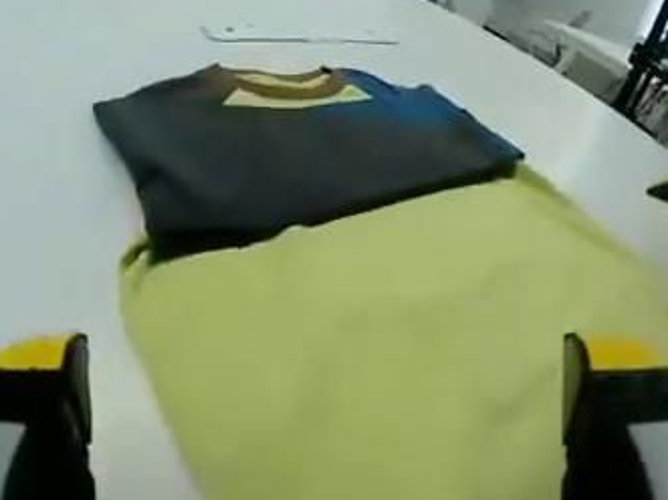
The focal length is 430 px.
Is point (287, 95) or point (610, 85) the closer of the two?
point (287, 95)

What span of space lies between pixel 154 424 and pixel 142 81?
0.282 metres

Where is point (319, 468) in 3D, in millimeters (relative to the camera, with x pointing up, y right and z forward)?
(-87, -5, 153)

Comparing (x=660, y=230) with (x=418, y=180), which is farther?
(x=660, y=230)

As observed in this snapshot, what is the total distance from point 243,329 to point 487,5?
474.1 centimetres

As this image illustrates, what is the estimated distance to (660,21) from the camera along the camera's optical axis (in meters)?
0.692

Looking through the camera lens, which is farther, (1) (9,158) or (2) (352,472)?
(1) (9,158)

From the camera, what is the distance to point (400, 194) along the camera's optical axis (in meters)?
0.288

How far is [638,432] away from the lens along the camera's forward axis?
6.4 cm

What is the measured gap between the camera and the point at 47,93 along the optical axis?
268 millimetres

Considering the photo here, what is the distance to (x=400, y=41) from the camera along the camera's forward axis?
568 millimetres

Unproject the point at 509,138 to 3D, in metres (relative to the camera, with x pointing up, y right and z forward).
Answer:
(0.113, 0.190, 0.418)

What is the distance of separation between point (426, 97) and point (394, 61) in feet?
0.379

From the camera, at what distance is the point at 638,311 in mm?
267

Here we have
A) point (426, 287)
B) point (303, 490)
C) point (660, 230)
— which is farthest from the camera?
point (660, 230)

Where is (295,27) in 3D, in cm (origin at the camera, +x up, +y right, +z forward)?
(28.8, -5.0, 49.9)

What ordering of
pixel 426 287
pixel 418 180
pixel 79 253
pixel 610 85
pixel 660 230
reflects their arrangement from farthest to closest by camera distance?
pixel 610 85 → pixel 660 230 → pixel 418 180 → pixel 426 287 → pixel 79 253

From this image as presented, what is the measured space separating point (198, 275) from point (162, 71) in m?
0.233

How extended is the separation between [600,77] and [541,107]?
1998 mm

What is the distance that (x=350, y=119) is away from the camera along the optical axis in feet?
1.115

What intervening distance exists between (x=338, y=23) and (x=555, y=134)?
1.134 ft

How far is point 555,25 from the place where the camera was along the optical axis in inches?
78.16

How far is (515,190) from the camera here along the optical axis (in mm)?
336
